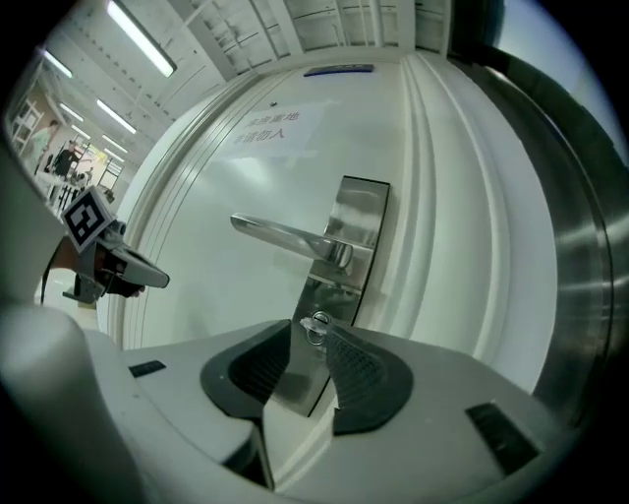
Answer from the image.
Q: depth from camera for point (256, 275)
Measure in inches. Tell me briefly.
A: Point (256, 275) sits 8.0 inches from the camera.
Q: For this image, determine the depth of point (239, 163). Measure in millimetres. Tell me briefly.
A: Point (239, 163) appears at a camera distance of 294 millimetres.
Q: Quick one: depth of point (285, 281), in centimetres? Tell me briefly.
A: Seen from the camera, point (285, 281) lies at a depth of 19.0 centimetres.
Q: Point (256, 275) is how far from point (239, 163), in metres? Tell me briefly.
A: A straight line from point (239, 163) to point (256, 275) would be 0.267 metres long.
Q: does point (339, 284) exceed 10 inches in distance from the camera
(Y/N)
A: N
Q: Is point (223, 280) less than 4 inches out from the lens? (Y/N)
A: N
